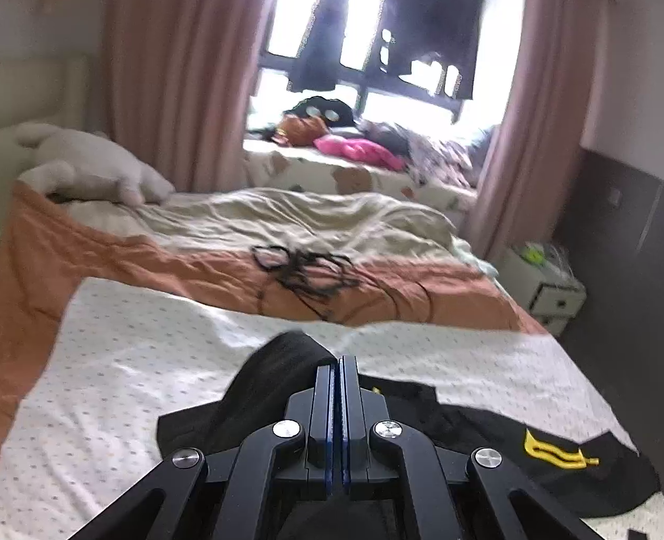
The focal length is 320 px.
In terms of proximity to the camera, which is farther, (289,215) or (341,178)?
(341,178)

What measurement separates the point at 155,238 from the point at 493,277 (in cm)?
107.7

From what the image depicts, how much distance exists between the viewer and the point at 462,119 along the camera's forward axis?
6.821ft

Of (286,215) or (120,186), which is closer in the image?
(120,186)

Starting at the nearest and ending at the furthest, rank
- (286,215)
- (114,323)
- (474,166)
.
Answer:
(114,323) → (286,215) → (474,166)

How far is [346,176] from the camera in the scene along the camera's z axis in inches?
57.19

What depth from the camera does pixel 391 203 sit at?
1151mm

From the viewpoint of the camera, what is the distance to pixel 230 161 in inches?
50.31

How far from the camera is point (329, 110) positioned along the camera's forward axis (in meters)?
1.82

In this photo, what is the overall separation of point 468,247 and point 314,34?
129.4cm

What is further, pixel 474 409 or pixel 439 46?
pixel 439 46

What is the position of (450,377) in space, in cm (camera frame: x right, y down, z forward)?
(25.4, 22.7, 63.0)

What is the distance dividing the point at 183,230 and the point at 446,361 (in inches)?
30.47

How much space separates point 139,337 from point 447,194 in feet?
4.93

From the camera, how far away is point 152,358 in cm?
51.6

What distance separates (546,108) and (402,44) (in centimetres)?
82.7

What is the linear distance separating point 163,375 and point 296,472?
1.799 ft

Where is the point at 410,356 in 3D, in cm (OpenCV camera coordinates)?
(16.9, 18.6, 66.4)

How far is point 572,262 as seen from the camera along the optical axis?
1475mm

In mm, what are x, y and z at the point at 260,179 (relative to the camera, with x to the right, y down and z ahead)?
(-313, -399, 1361)

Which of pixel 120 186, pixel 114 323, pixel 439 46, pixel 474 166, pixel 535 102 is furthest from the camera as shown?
pixel 474 166

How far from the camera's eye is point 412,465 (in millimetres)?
57

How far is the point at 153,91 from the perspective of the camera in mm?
1055
